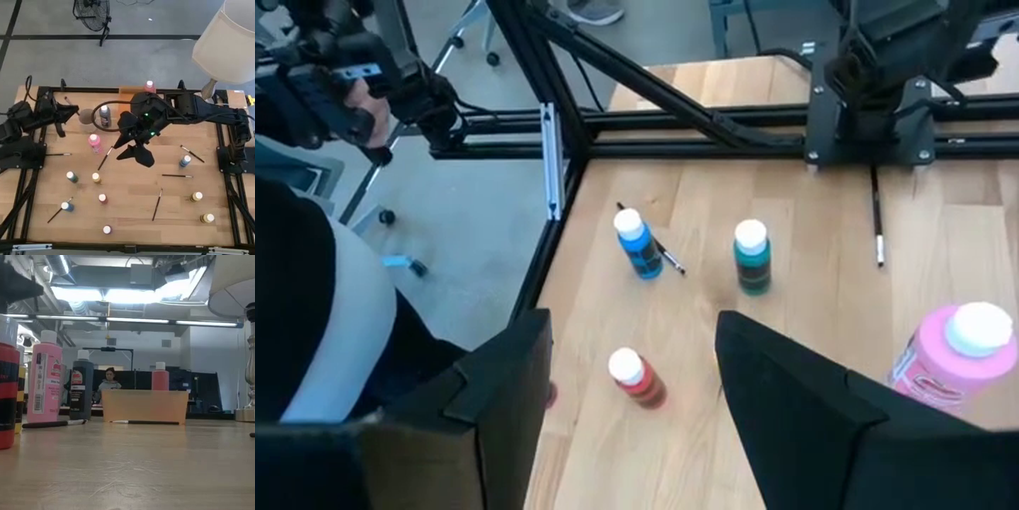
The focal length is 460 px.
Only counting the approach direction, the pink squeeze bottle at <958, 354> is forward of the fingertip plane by 142 millimetres.
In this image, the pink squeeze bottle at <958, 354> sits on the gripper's right.
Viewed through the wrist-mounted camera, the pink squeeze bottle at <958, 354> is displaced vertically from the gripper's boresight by 100 millimetres down.
